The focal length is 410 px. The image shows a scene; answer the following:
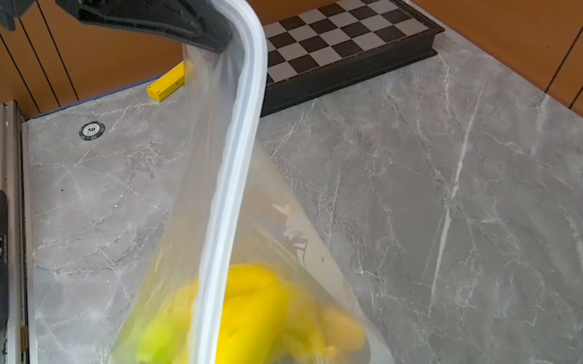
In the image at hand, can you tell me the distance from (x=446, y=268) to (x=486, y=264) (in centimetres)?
3.9

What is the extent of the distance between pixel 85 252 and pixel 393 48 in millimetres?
512

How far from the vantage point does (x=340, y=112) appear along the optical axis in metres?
0.62

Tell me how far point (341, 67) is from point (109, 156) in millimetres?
357

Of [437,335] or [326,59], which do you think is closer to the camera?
[437,335]

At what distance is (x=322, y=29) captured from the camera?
0.68 m

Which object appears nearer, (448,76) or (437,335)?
(437,335)

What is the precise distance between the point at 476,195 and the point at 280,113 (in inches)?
10.41

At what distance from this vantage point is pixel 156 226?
0.47m

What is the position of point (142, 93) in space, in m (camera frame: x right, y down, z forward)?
(-0.248, -0.138, 0.645)

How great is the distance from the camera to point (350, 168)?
1.785 ft

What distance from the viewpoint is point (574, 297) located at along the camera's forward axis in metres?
0.44

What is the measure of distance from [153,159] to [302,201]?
0.21 metres

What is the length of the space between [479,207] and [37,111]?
694mm

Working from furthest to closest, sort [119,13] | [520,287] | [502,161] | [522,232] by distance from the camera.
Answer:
[502,161]
[522,232]
[520,287]
[119,13]

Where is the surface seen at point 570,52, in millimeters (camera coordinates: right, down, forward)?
(347, -154, 630)

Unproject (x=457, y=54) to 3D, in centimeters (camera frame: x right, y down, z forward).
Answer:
(24.1, -17.9, 70.5)

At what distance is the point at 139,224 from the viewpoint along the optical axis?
1.555 ft

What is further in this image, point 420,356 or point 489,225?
point 489,225

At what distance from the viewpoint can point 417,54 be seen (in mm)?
687

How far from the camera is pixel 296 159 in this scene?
1.814ft

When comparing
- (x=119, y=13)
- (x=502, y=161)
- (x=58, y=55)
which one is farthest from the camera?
(x=58, y=55)

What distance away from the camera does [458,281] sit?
17.64 inches
